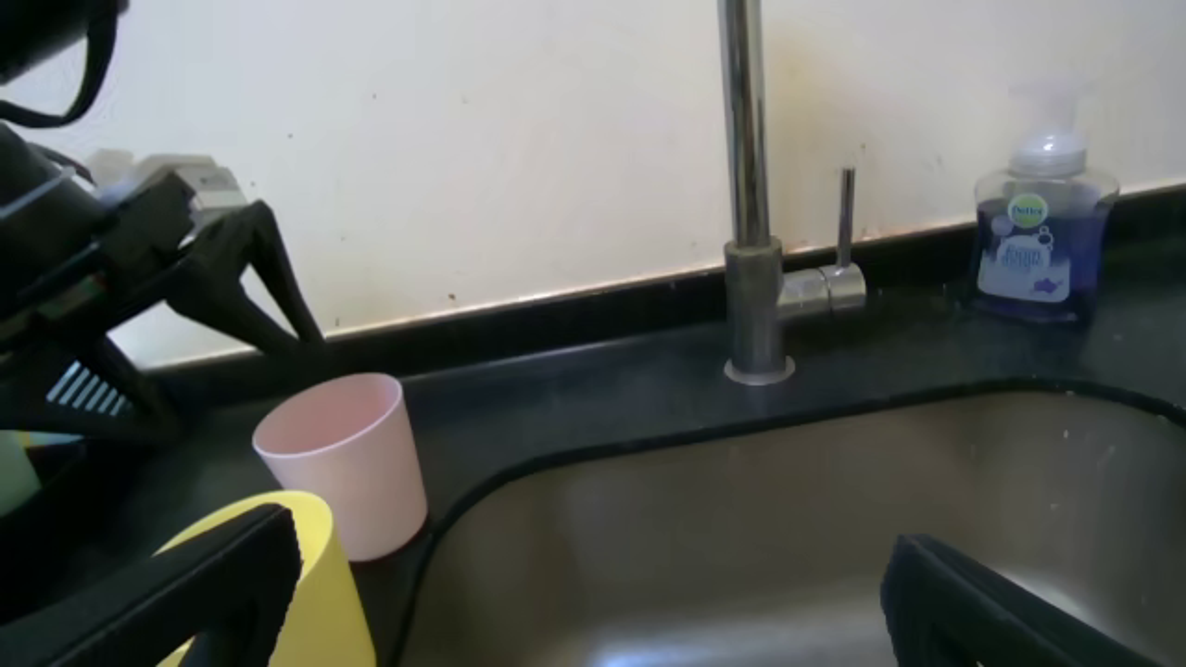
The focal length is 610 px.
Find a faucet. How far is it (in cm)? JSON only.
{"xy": [775, 299], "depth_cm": 39.0}
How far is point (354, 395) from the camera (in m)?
0.341
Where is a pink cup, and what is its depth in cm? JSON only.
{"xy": [343, 447], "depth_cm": 28.8}
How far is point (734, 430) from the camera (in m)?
0.366
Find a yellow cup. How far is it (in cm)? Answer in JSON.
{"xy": [340, 621], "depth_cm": 22.8}
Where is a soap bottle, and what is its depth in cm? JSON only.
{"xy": [1047, 197], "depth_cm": 39.1}
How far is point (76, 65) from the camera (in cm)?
41.9
